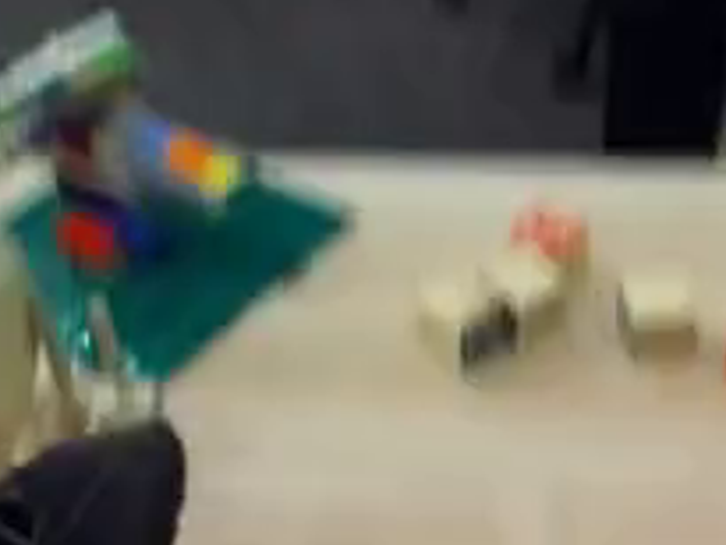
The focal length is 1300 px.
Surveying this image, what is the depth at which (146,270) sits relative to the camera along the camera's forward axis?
0.662m

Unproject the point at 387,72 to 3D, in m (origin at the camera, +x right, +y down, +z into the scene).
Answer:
(0.049, -0.370, 2.435)

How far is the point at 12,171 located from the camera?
746 mm

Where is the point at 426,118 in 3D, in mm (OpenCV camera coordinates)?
(116, -272, 2314)

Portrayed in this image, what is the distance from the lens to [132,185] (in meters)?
0.640

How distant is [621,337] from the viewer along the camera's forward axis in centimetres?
59.9

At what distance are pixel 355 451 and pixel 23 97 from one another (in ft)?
0.745

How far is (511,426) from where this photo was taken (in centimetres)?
56.7

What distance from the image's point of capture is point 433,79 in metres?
2.403

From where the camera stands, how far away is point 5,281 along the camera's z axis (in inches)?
20.17

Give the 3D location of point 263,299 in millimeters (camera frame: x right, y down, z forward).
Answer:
(-48, 13, 645)

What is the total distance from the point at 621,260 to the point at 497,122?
1.665 metres

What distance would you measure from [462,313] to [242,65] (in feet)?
6.474

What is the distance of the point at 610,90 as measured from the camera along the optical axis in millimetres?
1646

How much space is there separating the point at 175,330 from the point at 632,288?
217 millimetres

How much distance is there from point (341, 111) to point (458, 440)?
182.8 centimetres

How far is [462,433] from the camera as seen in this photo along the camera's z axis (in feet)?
1.857

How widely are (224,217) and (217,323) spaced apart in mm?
81
